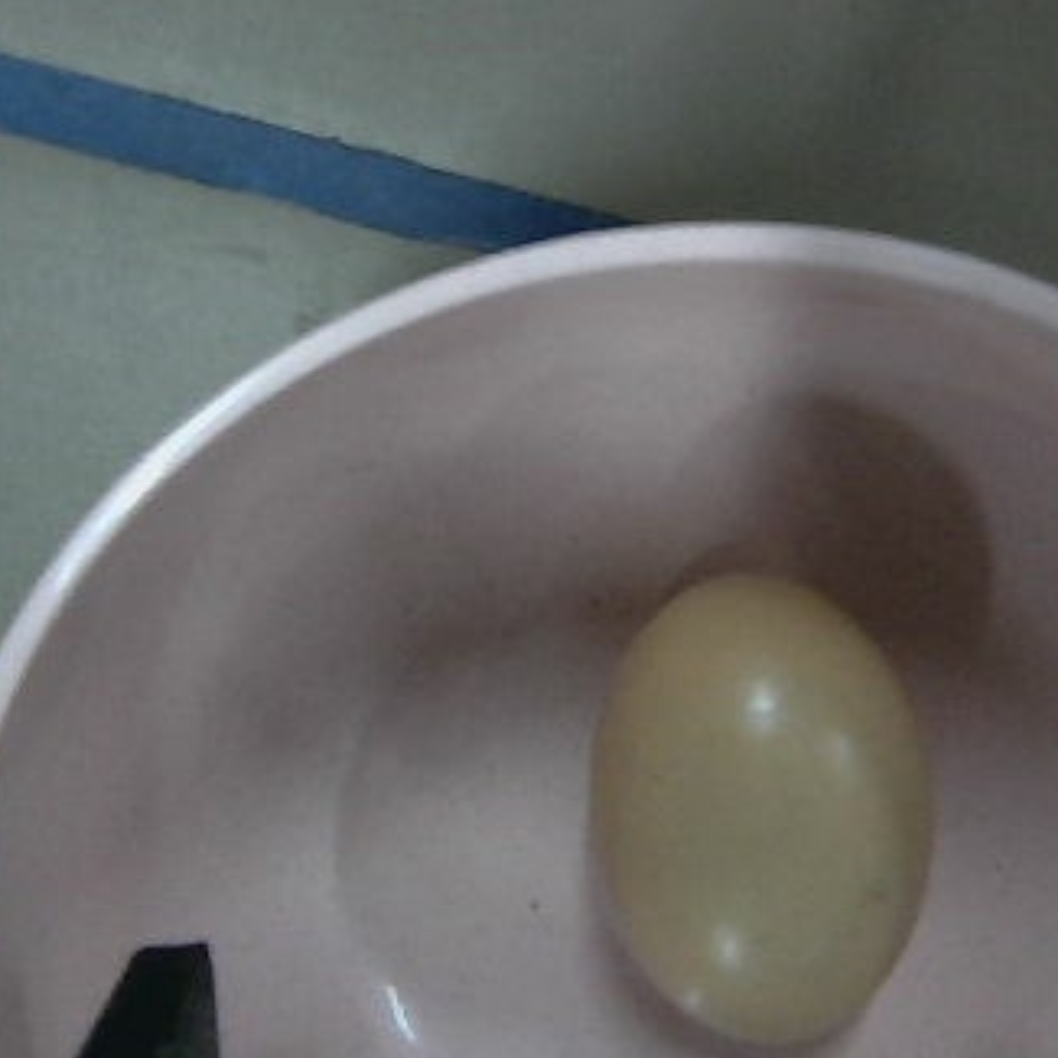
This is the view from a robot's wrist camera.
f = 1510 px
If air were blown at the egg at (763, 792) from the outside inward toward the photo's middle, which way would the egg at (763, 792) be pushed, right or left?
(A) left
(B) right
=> A
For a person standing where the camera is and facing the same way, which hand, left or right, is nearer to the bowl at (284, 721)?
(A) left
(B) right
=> A
